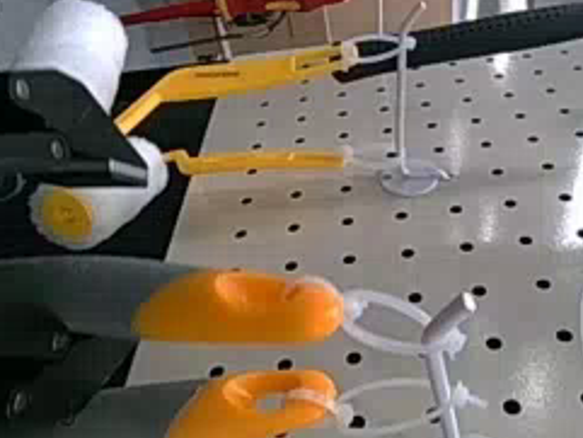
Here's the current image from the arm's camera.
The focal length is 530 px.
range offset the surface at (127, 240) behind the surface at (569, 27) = 3 inches
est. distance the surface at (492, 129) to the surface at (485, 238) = 4 inches
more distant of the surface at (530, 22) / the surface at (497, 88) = the surface at (497, 88)
